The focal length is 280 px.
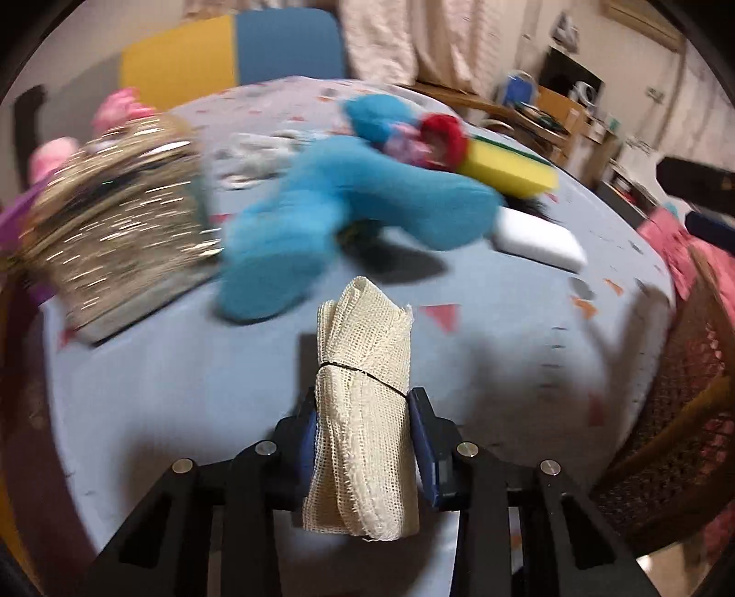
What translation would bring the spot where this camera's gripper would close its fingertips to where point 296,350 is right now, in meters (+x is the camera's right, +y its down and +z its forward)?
(-0.037, -0.019, 0.017)

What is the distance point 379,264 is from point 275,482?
158mm

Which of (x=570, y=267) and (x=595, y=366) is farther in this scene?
(x=570, y=267)

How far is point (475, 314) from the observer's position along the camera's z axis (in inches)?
6.89

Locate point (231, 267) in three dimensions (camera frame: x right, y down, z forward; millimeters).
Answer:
(-70, -28, 134)

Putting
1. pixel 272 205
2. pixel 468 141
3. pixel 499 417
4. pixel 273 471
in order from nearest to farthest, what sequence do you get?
pixel 273 471
pixel 499 417
pixel 272 205
pixel 468 141

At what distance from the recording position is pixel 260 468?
0.212 feet

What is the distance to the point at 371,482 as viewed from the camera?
0.078m

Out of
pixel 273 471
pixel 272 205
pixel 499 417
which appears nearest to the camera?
pixel 273 471

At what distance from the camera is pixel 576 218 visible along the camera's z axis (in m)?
0.306

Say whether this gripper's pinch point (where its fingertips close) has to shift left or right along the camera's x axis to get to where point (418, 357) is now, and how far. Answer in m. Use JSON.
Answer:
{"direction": "right", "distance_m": 0.030}

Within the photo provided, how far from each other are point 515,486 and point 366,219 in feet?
0.572

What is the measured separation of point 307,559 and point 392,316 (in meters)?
0.118

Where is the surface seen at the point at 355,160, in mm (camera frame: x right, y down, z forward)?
(-6, -107, 168)

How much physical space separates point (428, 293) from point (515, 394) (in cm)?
8.5

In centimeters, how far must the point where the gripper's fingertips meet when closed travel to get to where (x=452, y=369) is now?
5.2

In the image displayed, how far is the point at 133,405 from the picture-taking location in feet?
0.371

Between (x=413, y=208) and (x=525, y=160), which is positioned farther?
(x=525, y=160)

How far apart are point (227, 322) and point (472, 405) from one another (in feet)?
0.476

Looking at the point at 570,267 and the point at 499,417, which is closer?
the point at 499,417

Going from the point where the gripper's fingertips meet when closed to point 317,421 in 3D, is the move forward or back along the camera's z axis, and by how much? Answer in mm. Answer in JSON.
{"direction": "back", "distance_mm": 34}

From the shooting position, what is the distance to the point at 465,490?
0.204 feet

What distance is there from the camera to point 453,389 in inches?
5.58

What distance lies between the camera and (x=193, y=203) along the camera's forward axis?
125 millimetres

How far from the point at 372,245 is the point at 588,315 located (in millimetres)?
194

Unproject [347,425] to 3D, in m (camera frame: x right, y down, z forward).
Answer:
(-0.006, 0.034, 0.089)

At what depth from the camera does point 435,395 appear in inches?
5.49
